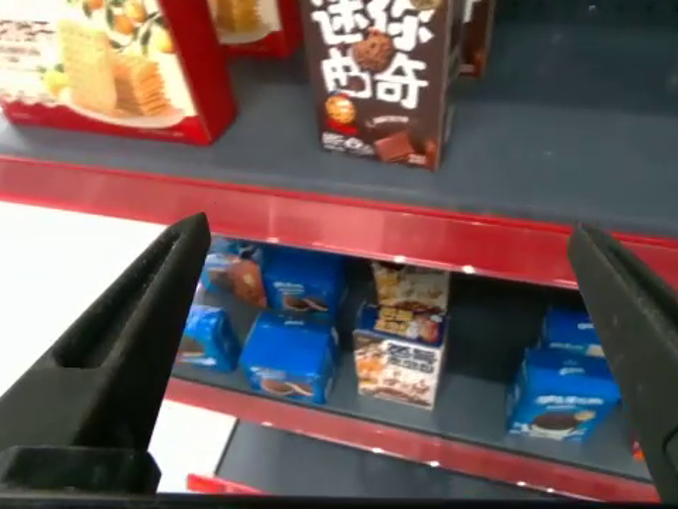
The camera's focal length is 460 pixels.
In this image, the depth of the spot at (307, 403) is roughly 635mm.
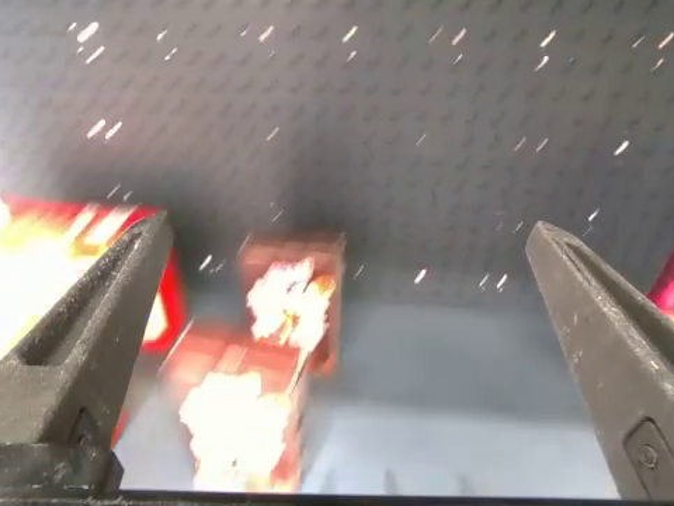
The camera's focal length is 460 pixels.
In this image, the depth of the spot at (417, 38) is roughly 408mm.
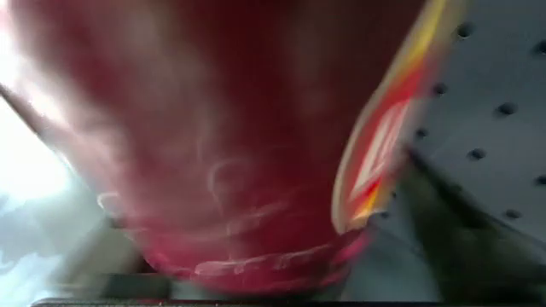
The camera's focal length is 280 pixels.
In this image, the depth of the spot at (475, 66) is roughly 115mm.
